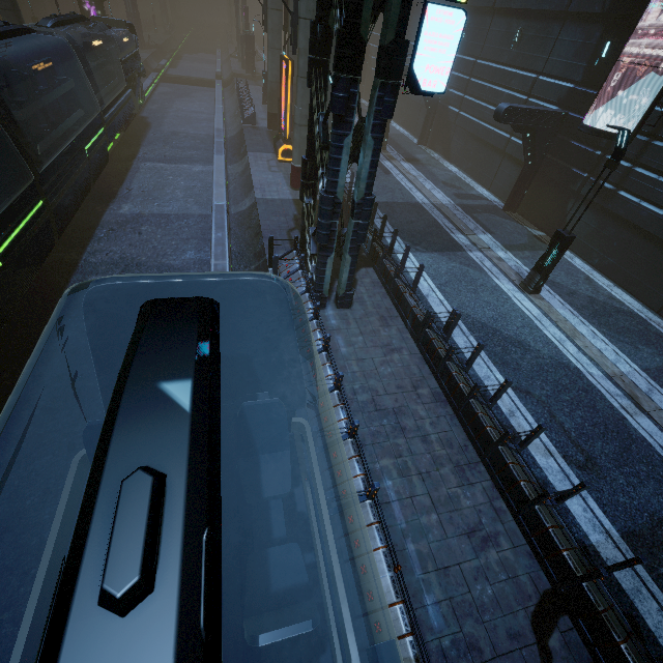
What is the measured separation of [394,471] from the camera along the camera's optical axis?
7137 millimetres

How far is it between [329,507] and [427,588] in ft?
6.88

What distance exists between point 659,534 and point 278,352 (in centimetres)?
889

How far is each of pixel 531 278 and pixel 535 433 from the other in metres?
7.80

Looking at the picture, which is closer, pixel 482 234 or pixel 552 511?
pixel 552 511

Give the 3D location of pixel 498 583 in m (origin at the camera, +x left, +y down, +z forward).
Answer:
(-2.98, 4.50, 5.91)

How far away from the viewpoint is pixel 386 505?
21.7ft

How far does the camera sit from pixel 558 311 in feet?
40.8

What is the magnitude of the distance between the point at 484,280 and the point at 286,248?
8.01 metres

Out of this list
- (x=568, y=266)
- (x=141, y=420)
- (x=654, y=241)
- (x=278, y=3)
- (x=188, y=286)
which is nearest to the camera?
(x=141, y=420)

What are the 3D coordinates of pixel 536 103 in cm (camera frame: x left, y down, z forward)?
(-1070, -1195, 1734)

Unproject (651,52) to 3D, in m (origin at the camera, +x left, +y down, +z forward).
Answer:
(-12.25, -10.70, 12.71)

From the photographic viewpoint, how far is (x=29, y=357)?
9.27 metres

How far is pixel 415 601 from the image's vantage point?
5.57 metres

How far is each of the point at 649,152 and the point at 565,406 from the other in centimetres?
1137

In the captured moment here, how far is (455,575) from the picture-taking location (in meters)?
5.91

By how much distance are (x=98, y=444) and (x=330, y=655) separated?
412 centimetres

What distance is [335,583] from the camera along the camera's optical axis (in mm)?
2719

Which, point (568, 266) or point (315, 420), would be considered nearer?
point (315, 420)

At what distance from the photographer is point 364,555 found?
5.47 meters

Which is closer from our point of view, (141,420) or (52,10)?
(141,420)

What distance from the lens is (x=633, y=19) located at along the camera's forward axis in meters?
13.2

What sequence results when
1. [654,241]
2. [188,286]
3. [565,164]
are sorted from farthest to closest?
[565,164] > [654,241] > [188,286]
